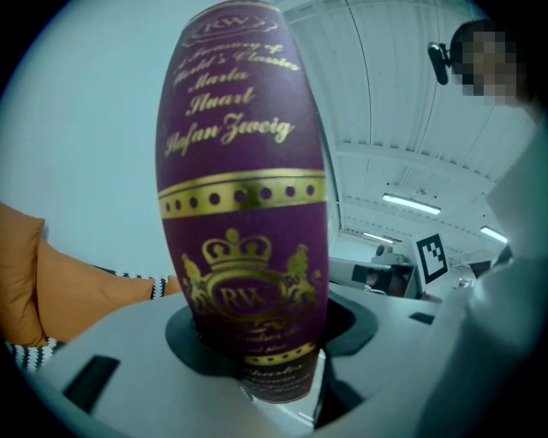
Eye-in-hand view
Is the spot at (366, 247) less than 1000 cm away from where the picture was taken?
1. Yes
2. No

1. Yes

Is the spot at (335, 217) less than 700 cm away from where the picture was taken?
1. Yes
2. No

1. Yes

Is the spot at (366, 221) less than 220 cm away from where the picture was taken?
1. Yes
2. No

2. No

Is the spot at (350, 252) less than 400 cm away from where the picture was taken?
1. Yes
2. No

2. No

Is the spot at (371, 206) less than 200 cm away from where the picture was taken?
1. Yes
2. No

2. No

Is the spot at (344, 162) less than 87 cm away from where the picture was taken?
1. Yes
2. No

2. No

